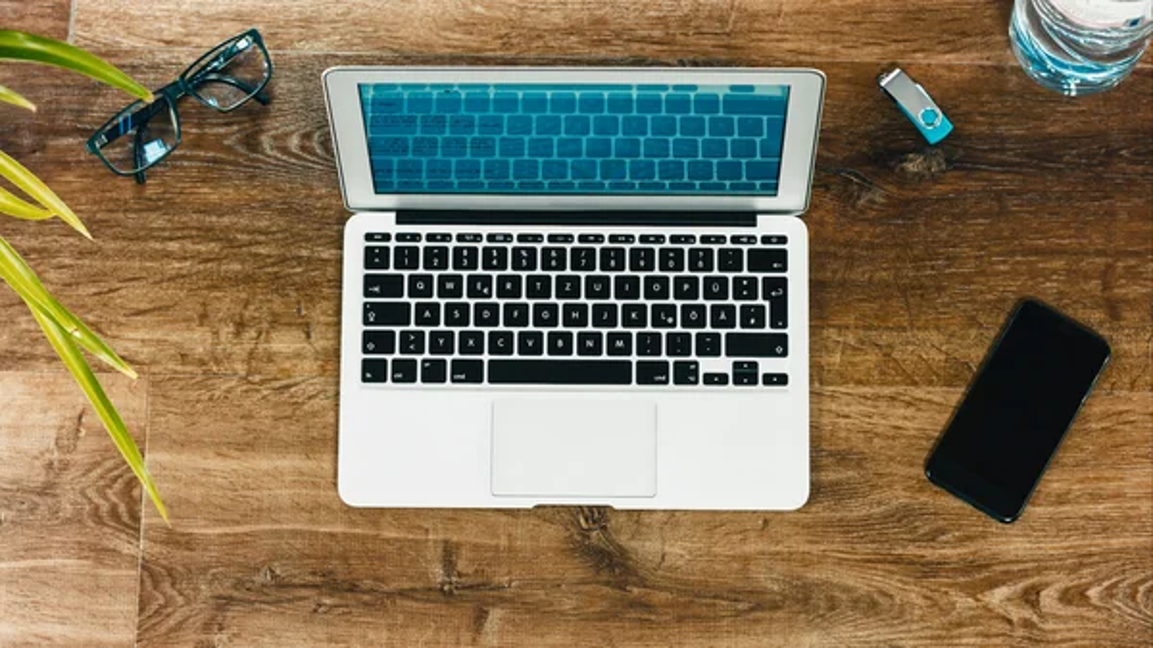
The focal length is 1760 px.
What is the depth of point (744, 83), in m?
1.092
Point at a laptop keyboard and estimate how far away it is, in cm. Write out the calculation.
Position in the image: (573, 308)
Edges: (366, 308), (785, 308)
Span in the image = 785 - 366 = 419 px
True span ≈ 26.9 cm
Distance from the camera = focal length × true span / span in the image = 1760 × 26.9 / 419 = 113.0 cm
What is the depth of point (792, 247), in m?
1.139
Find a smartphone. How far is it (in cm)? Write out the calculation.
Position in the image: (1017, 410)
Edges: (965, 500), (1069, 318)
Span in the image = √((1069 - 965)² + (500 - 318)²) = 210 px
True span ≈ 13.5 cm
Distance from the camera = focal length × true span / span in the image = 1760 × 13.5 / 210 = 113.1 cm
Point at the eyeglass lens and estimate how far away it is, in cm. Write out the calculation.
Position in the image: (229, 74)
Edges: (193, 93), (264, 52)
Span in the image = √((264 - 193)² + (93 - 52)²) = 82 px
True span ≈ 5.4 cm
Distance from the camera = focal length × true span / span in the image = 1760 × 5.4 / 82 = 115.9 cm
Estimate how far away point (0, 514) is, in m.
1.146
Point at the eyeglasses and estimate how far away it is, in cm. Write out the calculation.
Position in the image: (162, 118)
Edges: (100, 160), (266, 49)
Span in the image = √((266 - 100)² + (160 - 49)²) = 200 px
True span ≈ 13.1 cm
Distance from the camera = focal length × true span / span in the image = 1760 × 13.1 / 200 = 115.3 cm
